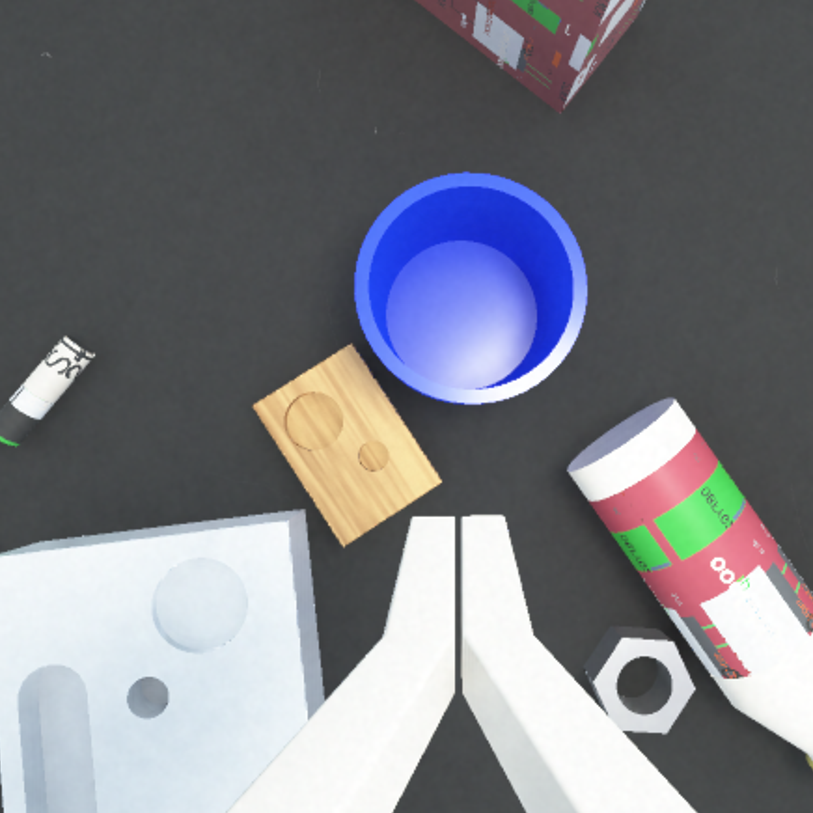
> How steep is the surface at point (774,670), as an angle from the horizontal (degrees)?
20
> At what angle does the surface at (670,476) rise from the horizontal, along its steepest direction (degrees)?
2
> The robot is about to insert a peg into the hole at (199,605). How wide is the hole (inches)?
1.4
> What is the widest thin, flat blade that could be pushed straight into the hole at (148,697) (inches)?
0.6
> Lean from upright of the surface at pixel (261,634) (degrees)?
90
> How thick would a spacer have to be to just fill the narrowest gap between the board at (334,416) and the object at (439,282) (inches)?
0.3
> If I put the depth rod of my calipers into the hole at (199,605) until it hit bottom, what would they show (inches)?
0.2
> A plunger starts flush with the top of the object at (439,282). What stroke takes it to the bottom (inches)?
2.6
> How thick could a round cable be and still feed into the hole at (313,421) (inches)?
1.0
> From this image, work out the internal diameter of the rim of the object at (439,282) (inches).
3.0
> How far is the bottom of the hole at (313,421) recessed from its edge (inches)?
0.3
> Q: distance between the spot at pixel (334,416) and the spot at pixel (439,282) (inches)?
3.0
